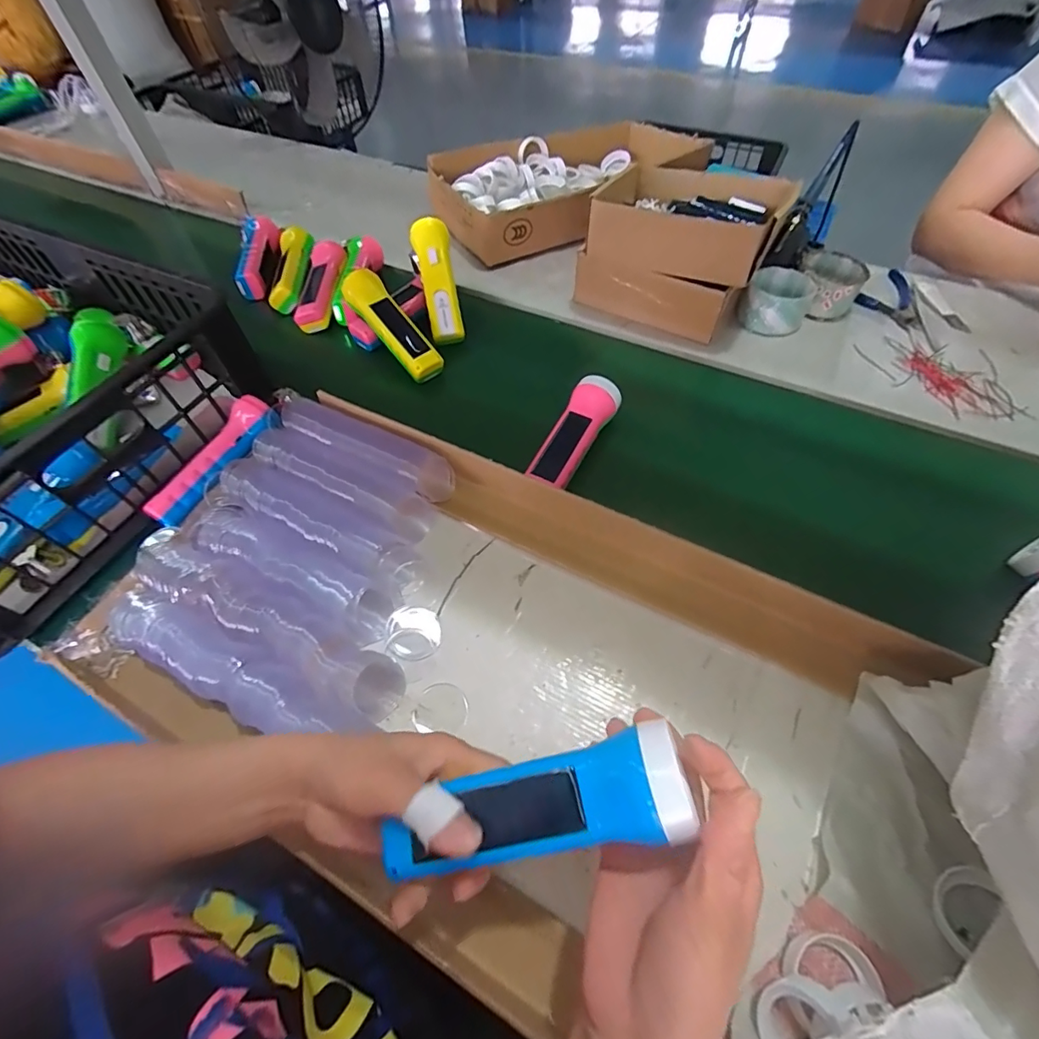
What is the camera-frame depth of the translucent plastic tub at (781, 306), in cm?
66.0
